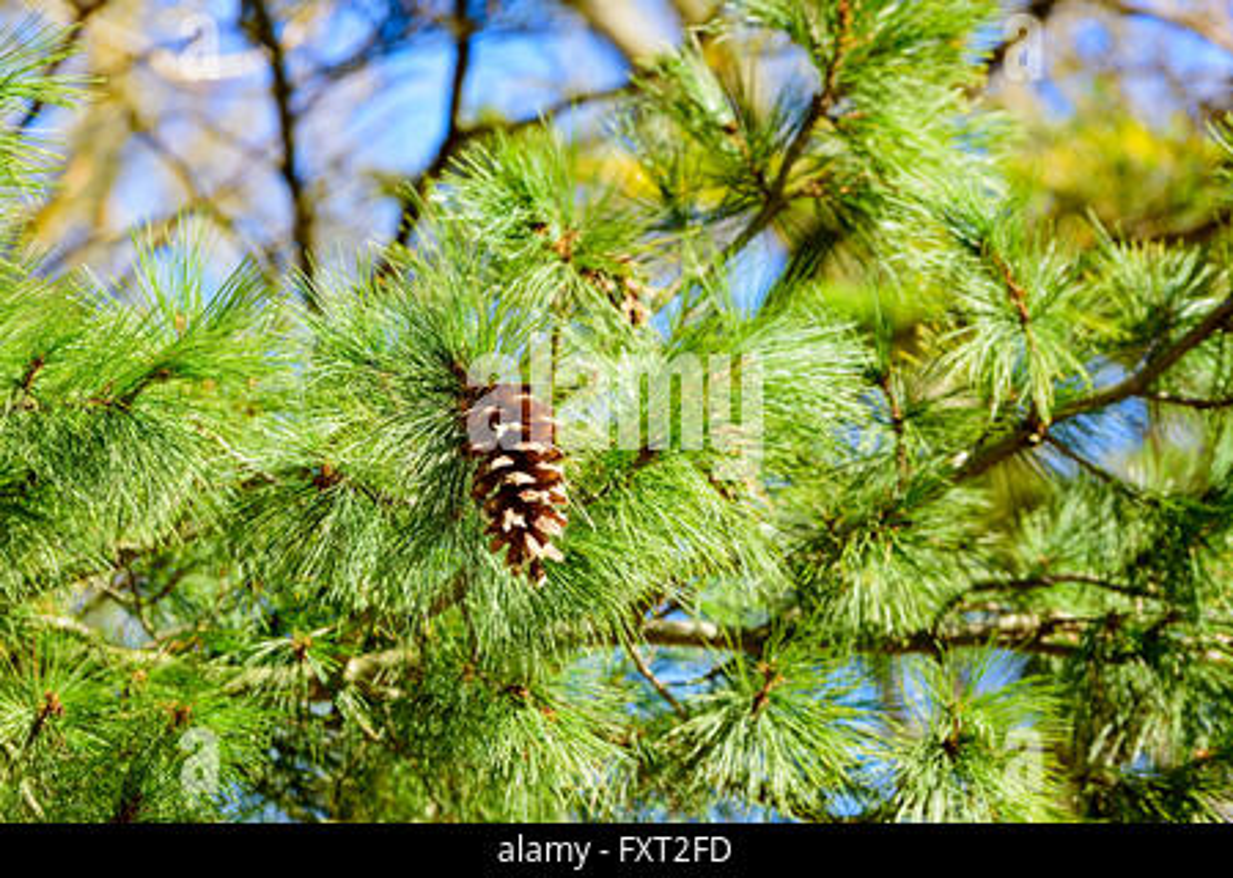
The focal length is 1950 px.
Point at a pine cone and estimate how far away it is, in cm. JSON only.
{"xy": [517, 476], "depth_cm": 101.3}
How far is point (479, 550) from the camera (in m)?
1.092
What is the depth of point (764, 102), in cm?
142.5
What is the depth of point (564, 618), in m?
1.156
